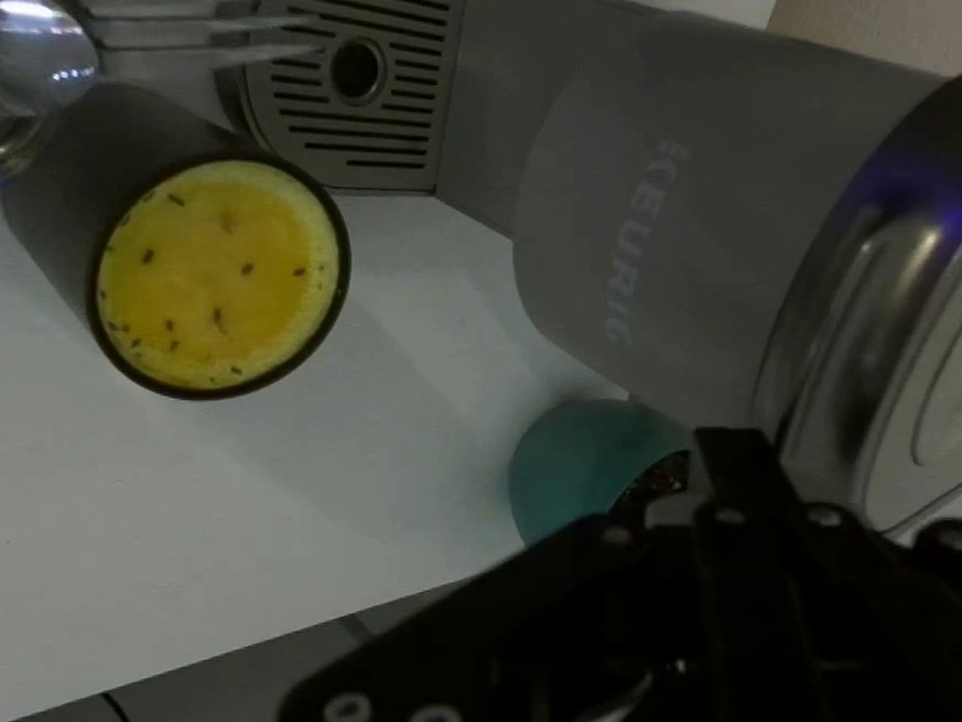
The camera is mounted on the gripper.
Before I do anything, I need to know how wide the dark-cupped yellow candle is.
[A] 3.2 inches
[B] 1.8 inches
A
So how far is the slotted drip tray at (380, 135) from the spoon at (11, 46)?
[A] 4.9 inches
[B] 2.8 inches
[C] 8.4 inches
C
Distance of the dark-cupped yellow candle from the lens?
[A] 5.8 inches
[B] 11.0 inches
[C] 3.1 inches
B
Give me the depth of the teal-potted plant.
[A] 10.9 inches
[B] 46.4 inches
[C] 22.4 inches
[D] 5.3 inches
C
